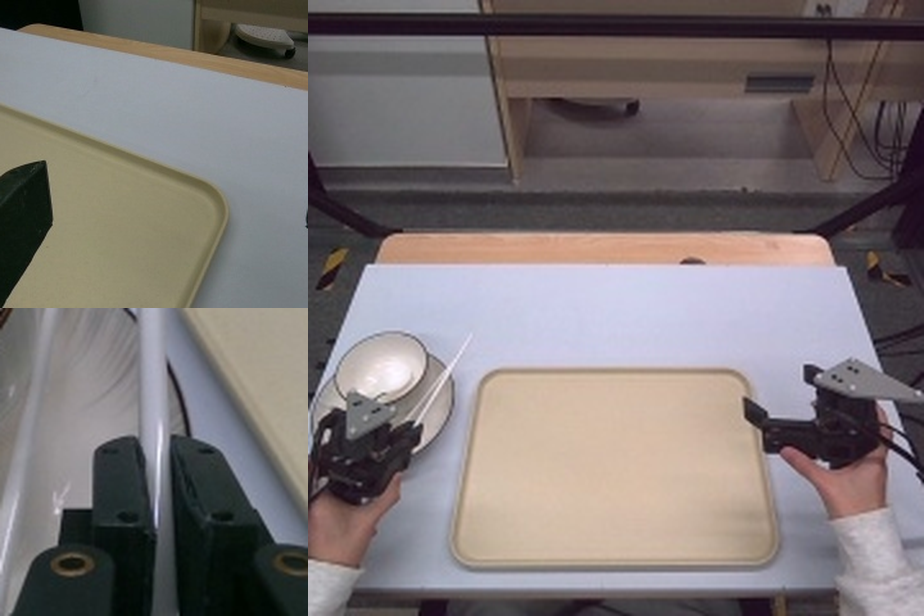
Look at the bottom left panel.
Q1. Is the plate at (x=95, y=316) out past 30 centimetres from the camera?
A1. no

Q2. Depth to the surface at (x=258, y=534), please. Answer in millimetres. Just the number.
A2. 78

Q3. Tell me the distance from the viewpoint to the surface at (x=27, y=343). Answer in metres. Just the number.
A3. 0.137

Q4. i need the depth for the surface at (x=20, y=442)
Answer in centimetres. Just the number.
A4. 17.1

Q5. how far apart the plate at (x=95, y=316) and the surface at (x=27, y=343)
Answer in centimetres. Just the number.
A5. 4.9

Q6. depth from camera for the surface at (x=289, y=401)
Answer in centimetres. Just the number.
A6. 19.0

